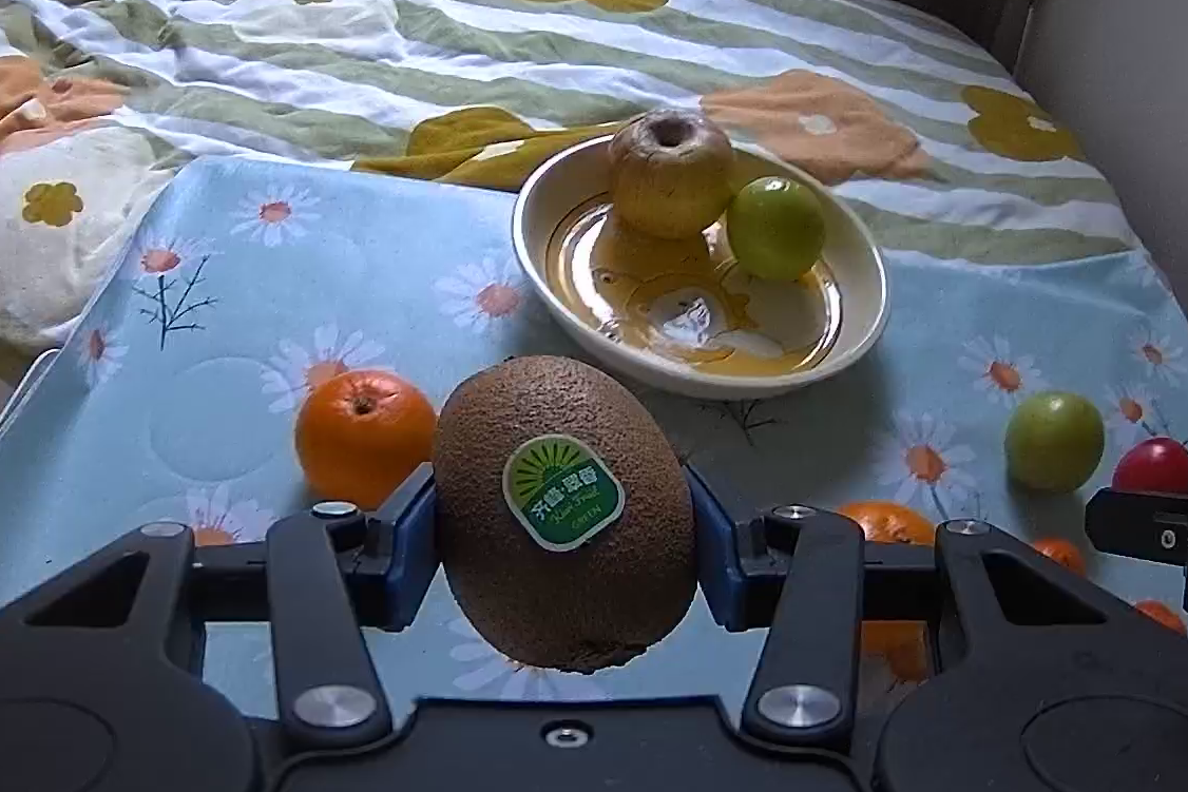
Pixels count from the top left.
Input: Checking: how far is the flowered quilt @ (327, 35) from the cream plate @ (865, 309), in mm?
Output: 831
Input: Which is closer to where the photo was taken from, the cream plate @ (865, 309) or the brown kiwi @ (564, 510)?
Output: brown kiwi
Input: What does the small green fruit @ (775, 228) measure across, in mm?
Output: 53
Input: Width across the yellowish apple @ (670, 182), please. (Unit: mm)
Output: 64
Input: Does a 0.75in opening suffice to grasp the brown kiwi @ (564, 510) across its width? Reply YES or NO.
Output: NO
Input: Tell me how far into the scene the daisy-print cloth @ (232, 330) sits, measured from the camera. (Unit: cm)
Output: 35.9
